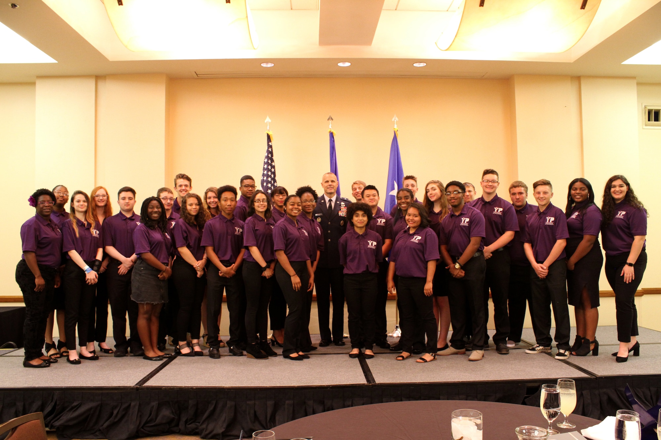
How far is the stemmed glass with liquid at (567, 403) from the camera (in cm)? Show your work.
Edges: (567, 378), (566, 428)
Actual size ~ 17.4 cm
Apparent size = sqrt((567 - 566)**2 + (428 - 378)**2) = 50 px
Focal length ~ 470 px
Distance from the camera = focal length * actual size / apparent size = 470 * 17.4 / 50 = 163.6 cm
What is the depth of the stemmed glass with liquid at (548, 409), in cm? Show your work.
Edges: (550, 384), (550, 434)
Actual size ~ 16.9 cm
Apparent size = 434 - 384 = 50 px
Distance from the camera = focal length * actual size / apparent size = 470 * 16.9 / 50 = 158.9 cm
